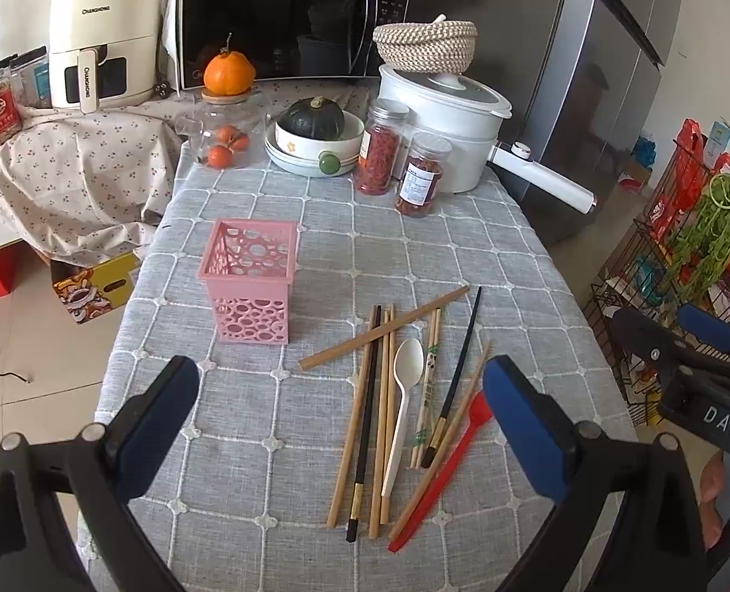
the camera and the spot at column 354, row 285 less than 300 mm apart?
No.
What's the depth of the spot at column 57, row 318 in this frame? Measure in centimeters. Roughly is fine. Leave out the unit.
56
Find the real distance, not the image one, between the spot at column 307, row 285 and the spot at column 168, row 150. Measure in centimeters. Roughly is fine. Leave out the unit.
41
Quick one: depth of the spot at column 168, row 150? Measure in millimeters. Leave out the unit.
505
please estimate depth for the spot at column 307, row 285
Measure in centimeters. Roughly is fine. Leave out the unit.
38
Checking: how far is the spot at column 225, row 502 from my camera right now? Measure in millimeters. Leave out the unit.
218
